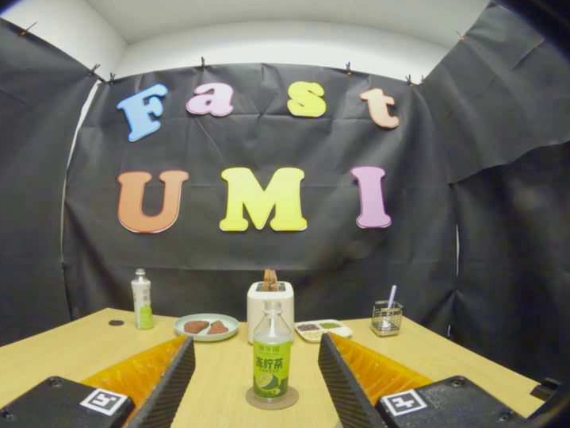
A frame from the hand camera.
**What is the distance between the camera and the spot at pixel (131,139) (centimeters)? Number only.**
91

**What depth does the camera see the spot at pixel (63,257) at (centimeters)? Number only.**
72

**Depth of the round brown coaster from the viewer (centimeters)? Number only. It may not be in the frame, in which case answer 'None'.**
30

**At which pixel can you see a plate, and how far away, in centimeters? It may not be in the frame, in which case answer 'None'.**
(207,326), 68 cm

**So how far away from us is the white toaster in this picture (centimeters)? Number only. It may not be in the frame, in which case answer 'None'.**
59

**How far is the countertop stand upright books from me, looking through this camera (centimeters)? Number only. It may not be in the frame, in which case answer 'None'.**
None

